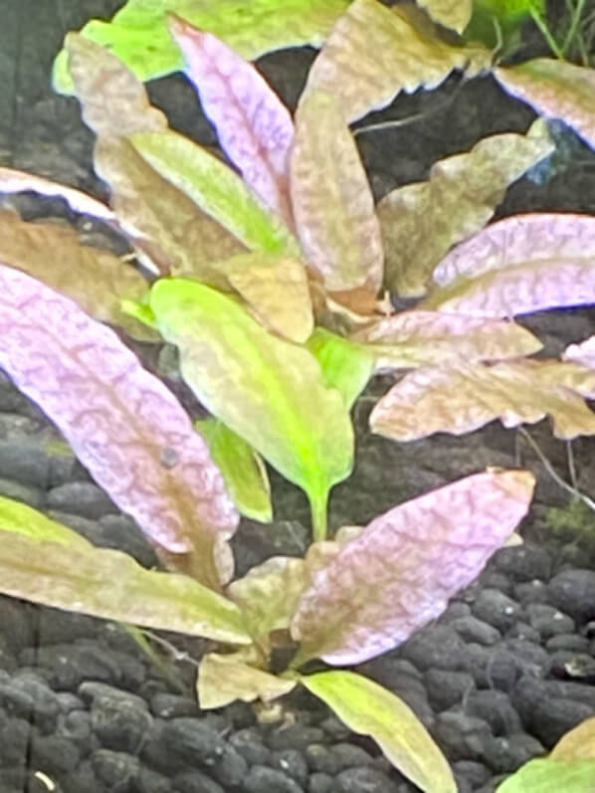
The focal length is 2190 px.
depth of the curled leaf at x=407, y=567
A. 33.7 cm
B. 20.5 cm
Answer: A
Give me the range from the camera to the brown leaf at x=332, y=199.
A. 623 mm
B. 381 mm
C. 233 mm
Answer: B
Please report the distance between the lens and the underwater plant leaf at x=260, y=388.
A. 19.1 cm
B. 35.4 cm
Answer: B
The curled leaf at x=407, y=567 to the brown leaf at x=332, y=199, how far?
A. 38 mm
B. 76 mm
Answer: B
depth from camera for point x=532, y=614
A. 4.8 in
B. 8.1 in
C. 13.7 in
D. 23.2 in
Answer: C
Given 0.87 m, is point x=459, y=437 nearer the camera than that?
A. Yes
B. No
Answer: A
